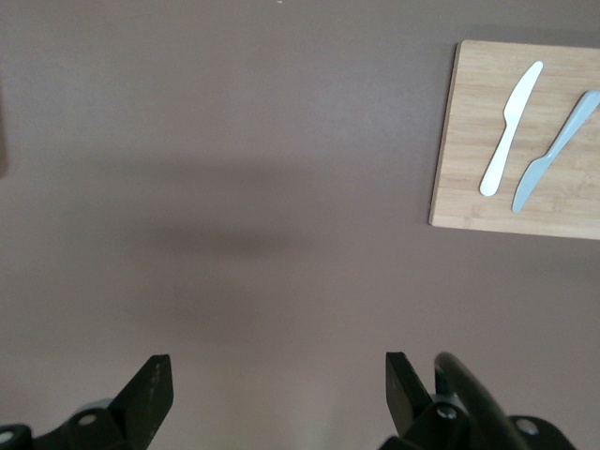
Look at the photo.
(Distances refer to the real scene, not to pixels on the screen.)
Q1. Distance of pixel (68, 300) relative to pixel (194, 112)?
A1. 13.9 inches.

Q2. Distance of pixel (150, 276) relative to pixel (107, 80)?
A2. 11.0 inches.

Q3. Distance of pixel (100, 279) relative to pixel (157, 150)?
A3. 8.7 inches.

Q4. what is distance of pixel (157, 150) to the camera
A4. 19.6 inches.

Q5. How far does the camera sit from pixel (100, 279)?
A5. 21.5 inches.

